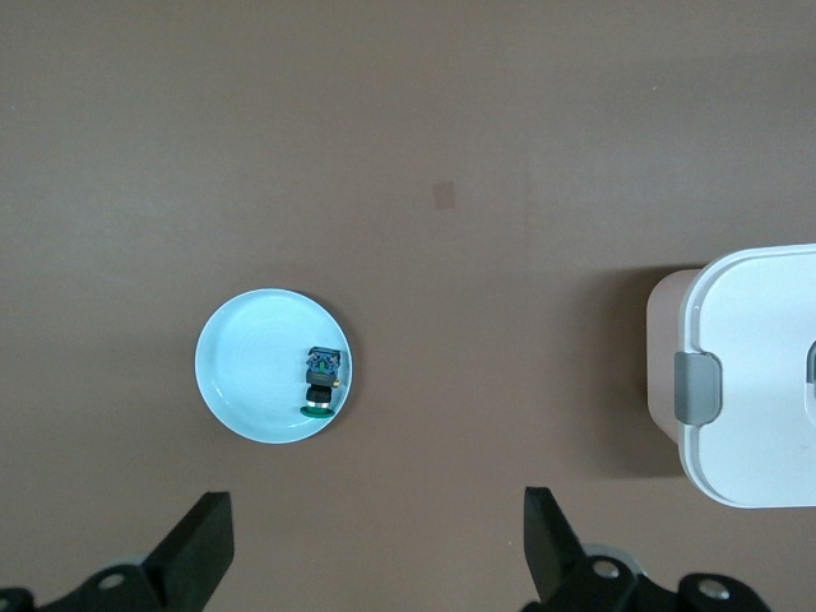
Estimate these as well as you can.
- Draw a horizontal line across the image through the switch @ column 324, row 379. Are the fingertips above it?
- no
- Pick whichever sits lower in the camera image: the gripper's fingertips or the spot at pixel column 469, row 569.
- the spot at pixel column 469, row 569
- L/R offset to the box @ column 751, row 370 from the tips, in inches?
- 12.0 inches right
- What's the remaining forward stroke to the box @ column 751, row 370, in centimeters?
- 26.3 centimeters
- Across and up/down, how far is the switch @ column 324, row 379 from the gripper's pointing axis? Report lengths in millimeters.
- 90 millimeters left; 50 millimeters down
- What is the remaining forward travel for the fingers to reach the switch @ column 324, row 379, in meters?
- 0.397 meters
